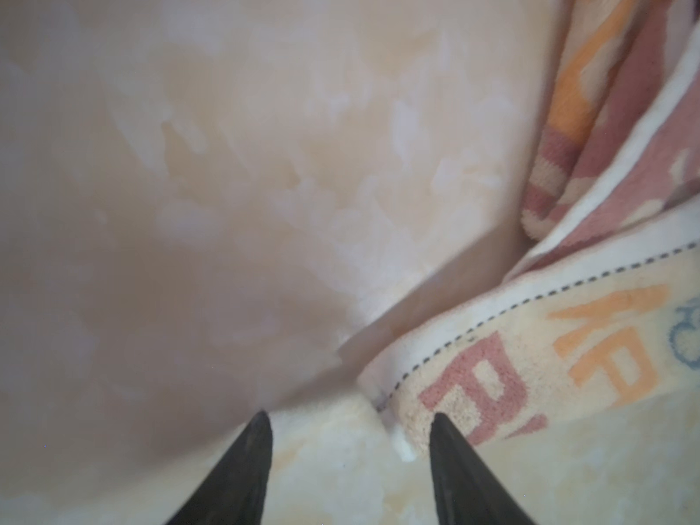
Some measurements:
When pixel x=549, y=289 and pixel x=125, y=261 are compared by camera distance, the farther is pixel x=549, y=289.
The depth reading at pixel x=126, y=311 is 3 in.
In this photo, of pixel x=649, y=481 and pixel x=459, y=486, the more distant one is pixel x=649, y=481.
